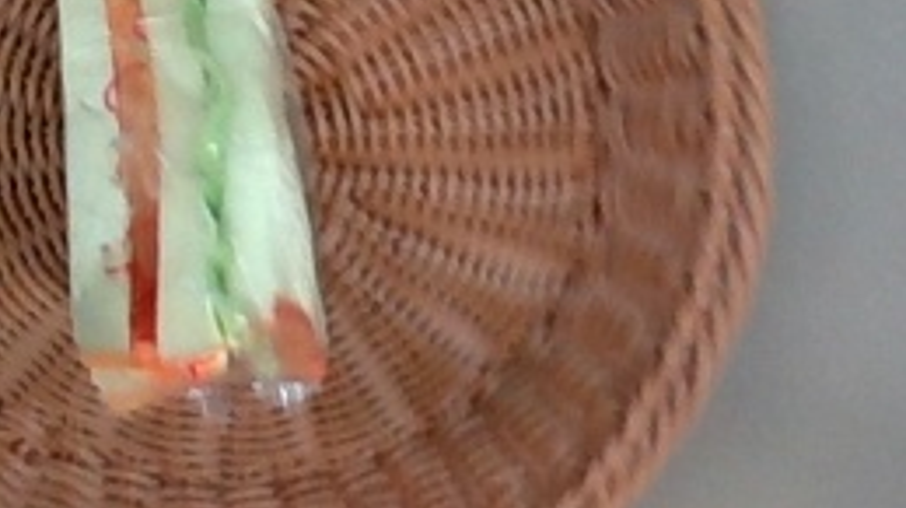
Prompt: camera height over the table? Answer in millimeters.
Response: ~396 mm.

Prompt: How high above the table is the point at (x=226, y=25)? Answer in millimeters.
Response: ~75 mm.

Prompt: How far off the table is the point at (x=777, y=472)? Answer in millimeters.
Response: ~0 mm.

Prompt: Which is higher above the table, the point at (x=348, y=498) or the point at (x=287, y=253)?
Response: The point at (x=287, y=253).

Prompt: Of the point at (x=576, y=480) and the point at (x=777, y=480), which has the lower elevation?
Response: The point at (x=777, y=480).

